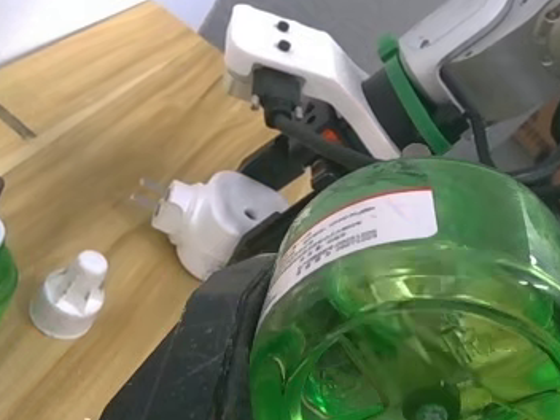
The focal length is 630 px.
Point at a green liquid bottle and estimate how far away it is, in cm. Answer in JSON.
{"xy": [436, 371], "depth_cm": 7.0}
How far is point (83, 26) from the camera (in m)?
0.437
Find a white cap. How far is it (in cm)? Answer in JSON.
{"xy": [66, 307], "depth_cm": 26.4}
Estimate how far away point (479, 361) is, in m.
0.069
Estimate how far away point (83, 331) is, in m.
0.275
